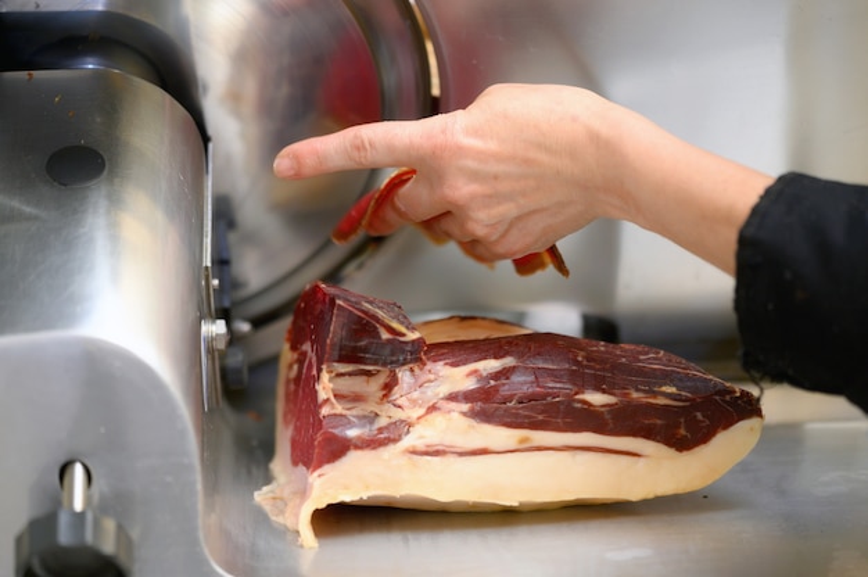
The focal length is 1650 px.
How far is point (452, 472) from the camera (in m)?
0.744
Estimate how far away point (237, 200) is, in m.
0.857
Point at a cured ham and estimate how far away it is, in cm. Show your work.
Position in the image: (484, 416)
Endpoints: (280, 408), (759, 429)
Span in pixels = sqrt((759 - 280)^2 + (429 - 408)^2) = 479 px
Physical span ≈ 22.0 cm
Depth = focal length * physical span / span in pixels = 1650 * 22.0 / 479 = 75.8 cm
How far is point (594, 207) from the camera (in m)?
0.757
